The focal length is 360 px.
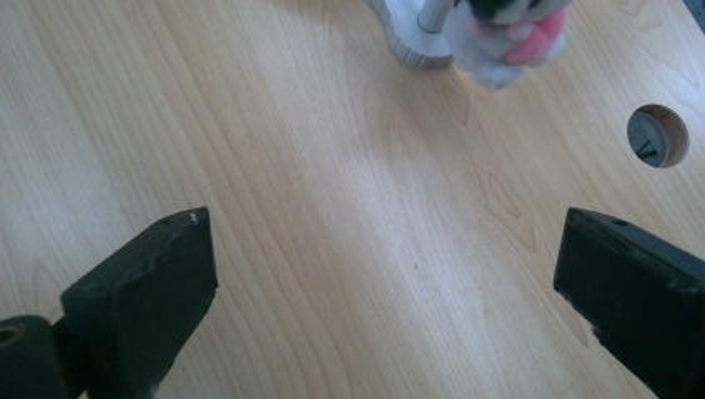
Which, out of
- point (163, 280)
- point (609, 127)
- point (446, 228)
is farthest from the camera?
point (609, 127)

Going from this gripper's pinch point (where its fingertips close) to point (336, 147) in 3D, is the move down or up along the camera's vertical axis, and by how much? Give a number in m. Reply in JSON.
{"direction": "up", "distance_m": 0.041}

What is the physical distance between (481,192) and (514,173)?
28 millimetres

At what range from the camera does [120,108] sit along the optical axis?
0.233 metres

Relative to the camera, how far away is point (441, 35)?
24.8 centimetres

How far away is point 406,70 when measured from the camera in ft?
0.834

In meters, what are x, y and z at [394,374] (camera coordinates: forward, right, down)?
(0.224, 0.027, 0.110)

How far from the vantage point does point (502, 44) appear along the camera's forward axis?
6.40 inches

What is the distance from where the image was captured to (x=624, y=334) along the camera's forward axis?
7.2 cm

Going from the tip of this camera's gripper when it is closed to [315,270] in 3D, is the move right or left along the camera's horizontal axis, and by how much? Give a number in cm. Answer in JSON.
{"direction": "left", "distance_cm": 3.2}

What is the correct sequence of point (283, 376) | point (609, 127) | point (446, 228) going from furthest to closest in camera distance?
point (609, 127)
point (446, 228)
point (283, 376)

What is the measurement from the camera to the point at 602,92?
0.871 feet

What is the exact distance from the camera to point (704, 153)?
265 mm

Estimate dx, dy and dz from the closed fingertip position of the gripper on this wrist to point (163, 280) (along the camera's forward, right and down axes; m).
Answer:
(-0.045, -0.044, 0.009)

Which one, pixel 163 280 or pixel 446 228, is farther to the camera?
pixel 446 228

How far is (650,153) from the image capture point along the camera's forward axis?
0.264 m

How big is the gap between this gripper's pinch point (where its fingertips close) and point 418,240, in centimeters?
13.2

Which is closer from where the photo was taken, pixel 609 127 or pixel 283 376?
pixel 283 376

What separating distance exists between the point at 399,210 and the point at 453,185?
0.134 ft

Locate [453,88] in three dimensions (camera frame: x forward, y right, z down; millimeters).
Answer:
(255, 72, -78)

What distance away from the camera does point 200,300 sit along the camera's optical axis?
81mm

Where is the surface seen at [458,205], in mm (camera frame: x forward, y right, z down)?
(244, 72, 4)

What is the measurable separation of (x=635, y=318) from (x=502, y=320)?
0.181 metres

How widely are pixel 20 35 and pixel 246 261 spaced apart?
20.8cm

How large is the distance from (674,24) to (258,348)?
38.6 cm

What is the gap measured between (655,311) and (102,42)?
1.006 feet

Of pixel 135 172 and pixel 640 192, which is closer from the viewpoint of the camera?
pixel 135 172
